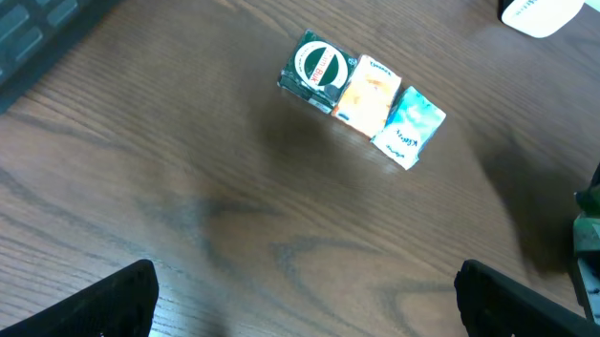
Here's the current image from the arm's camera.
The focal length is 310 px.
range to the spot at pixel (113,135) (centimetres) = 26.1
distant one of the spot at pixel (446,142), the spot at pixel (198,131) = spot at pixel (446,142)
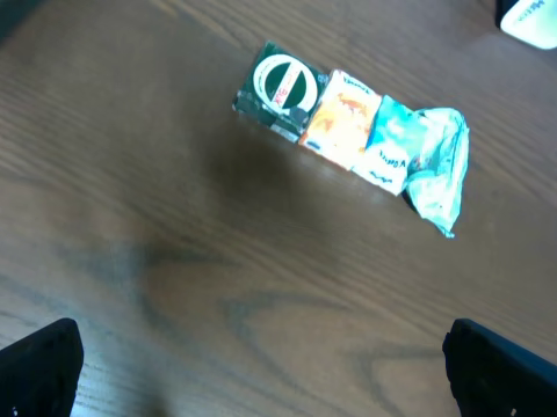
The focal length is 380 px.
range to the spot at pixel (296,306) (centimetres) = 29.1
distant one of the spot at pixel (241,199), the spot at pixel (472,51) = spot at pixel (472,51)
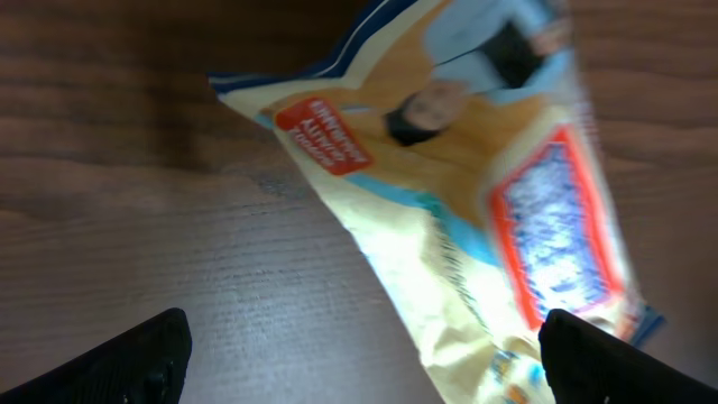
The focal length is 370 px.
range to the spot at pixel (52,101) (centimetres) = 12.3
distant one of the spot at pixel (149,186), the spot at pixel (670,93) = spot at pixel (670,93)
